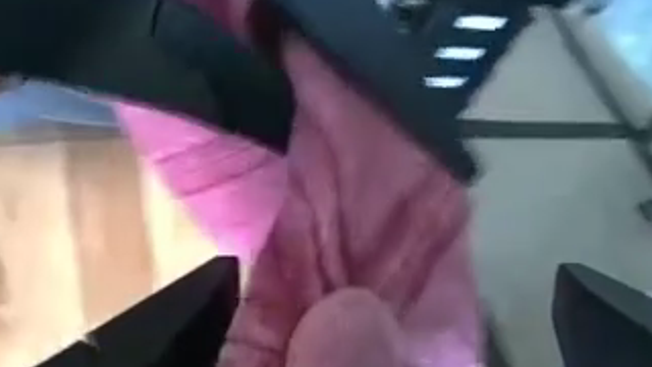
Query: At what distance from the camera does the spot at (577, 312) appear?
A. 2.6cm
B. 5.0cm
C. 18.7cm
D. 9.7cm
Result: D
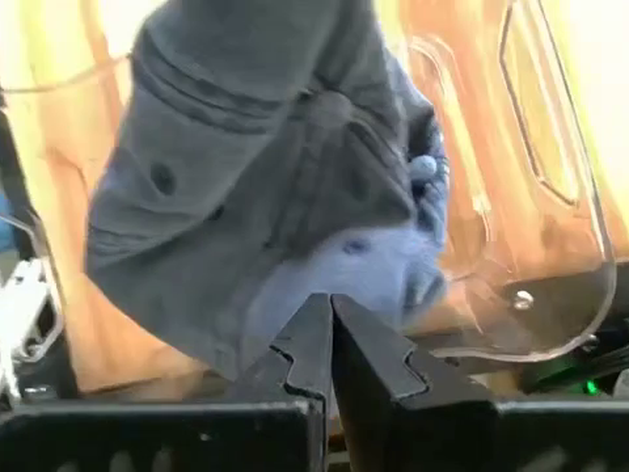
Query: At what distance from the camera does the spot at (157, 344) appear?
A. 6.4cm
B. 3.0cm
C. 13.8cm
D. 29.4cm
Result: D
